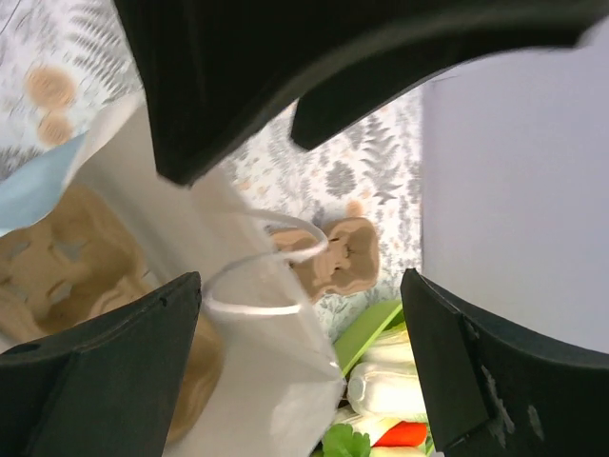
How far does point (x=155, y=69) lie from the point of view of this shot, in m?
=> About 0.101 metres from the camera.
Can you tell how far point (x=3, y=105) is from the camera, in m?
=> Its depth is about 0.339 metres.
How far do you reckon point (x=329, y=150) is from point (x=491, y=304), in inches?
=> Just about 15.4 inches.
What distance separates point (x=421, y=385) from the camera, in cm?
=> Roughly 12.8 centimetres.
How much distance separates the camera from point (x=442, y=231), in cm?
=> It's 71.9 centimetres away.
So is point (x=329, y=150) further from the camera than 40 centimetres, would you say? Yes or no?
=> Yes
